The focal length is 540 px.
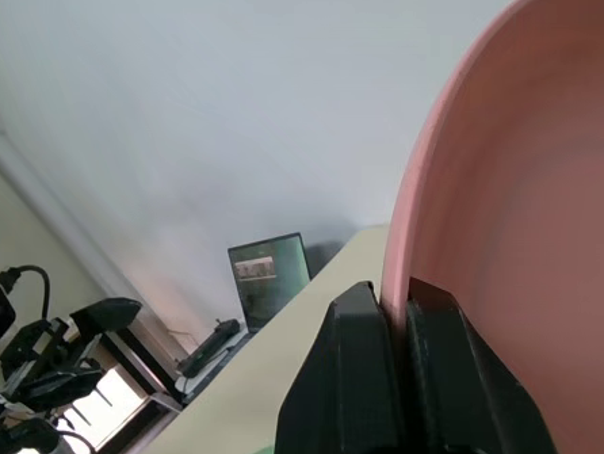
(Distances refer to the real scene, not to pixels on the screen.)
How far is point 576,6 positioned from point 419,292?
0.09m

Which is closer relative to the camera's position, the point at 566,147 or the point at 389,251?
the point at 389,251

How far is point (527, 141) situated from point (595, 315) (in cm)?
5.3

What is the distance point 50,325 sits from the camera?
1.440 feet

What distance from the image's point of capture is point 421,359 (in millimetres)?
71

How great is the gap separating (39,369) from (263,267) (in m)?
0.77

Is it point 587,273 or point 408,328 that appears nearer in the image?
point 408,328

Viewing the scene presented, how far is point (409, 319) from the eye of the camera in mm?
79

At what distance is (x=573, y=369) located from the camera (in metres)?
0.14

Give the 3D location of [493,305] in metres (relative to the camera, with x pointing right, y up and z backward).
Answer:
(0.047, -0.019, -0.127)

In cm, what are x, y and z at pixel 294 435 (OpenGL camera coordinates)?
(-0.1, -2.6, -6.5)

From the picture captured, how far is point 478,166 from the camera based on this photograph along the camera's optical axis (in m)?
0.13

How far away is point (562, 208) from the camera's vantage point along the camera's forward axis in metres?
0.15

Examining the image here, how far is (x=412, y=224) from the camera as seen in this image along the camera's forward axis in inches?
3.42

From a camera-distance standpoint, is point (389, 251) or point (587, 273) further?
point (587, 273)

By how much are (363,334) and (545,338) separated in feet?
0.27

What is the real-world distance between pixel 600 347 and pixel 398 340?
0.10m

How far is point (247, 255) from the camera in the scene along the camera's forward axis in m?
1.22

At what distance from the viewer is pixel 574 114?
14.8 cm

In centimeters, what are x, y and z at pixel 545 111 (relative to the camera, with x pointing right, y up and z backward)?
(6.6, 3.1, -14.3)
